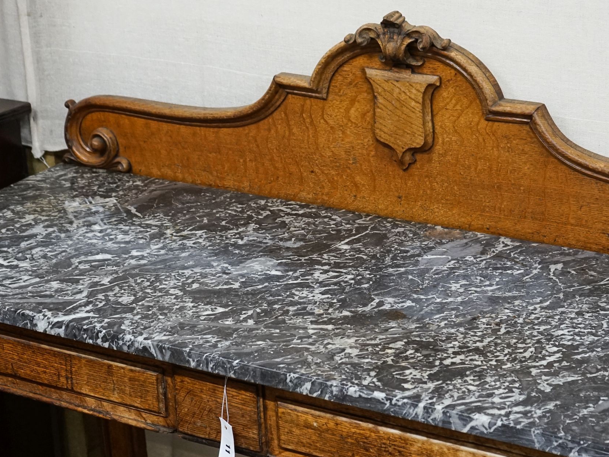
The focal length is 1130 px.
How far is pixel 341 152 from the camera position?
2.04 metres

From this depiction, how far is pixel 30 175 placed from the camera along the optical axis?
8.13ft

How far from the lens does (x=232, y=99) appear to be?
220 centimetres

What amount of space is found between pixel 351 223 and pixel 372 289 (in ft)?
1.03

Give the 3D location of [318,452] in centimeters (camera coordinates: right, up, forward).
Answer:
(2, -30, 152)

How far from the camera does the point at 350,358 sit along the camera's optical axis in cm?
148

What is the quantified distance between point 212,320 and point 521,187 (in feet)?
1.95

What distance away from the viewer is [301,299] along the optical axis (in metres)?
1.67

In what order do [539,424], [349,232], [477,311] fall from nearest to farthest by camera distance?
[539,424] < [477,311] < [349,232]

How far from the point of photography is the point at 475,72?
6.12 ft

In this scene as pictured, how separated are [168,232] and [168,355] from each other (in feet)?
1.51

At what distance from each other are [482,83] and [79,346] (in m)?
0.77

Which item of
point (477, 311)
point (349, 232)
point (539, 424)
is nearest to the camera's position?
point (539, 424)

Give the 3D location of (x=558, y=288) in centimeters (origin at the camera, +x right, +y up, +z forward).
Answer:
(39, -9, 169)

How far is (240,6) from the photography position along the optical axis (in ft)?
7.00

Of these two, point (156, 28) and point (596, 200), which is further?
point (156, 28)

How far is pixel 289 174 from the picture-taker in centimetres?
212

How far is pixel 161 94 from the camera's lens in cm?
228

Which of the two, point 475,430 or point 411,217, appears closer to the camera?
point 475,430

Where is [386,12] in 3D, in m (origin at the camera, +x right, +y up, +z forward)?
(0.14, 0.37, 1.97)

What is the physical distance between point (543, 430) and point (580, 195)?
63 centimetres

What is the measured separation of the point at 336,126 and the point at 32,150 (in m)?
0.78

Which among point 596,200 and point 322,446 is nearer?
point 322,446
